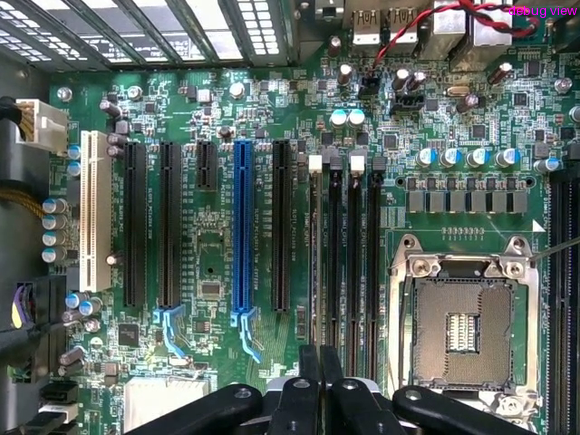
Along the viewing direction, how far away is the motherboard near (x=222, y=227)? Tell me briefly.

19.8 cm or so.

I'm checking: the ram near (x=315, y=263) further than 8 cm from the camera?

yep

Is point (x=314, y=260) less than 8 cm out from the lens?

nope

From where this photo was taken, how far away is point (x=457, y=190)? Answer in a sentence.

It's roughly 18.6 cm from the lens.

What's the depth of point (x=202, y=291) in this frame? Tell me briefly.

About 19.9 cm.

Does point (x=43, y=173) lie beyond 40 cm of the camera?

nope

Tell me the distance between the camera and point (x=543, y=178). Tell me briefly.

Estimated at 18.4 cm.

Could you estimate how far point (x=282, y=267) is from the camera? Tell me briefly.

Somewhere near 19.0 cm.

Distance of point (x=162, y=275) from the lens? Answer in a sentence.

It's 19.3 cm away.

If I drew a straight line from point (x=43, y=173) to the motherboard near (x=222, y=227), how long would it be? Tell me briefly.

Estimated: 10.9 cm.

